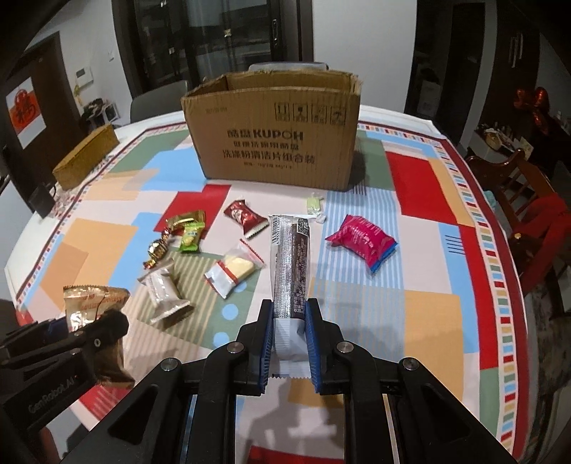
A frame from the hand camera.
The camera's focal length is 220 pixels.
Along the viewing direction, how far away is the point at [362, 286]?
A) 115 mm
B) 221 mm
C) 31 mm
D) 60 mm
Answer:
B)
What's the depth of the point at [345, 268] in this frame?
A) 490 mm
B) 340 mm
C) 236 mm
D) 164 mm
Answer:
C)
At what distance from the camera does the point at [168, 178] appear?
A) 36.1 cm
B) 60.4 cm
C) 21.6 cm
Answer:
A)
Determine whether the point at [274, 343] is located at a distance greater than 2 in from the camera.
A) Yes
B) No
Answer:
A)
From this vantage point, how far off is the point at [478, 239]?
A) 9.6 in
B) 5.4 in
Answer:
A)
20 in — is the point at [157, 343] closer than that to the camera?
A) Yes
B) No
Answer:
A)
